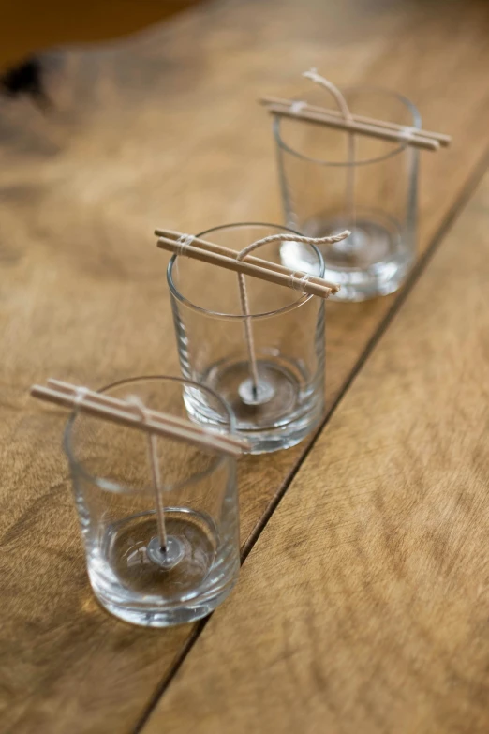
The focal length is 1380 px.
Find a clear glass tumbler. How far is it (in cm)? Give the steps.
Location: (136, 504)
Endpoints: (136, 379), (171, 622)
Span in the image = √((171 − 136)² + (622 − 379)²) = 246 px
Actual span ≈ 11.0 cm
Distance = focal length × actual span / span in the image = 1380 × 11.0 / 246 = 61.7 cm
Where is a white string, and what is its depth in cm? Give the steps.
Location: (349, 147)
Endpoints: (314, 68), (351, 252)
Span in the image = √((351 − 314)² + (252 − 68)²) = 188 px
Actual span ≈ 10.4 cm
Distance = focal length × actual span / span in the image = 1380 × 10.4 / 188 = 76.3 cm
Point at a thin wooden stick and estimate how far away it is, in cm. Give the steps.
Location: (137, 423)
Endpoints: (32, 389), (242, 451)
Span in the image = √((242 − 32)² + (451 − 389)²) = 219 px
Actual span ≈ 9.2 cm
Distance = focal length × actual span / span in the image = 1380 × 9.2 / 219 = 58.0 cm
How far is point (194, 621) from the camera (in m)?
0.607
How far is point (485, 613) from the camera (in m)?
0.604
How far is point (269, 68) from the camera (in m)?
1.003
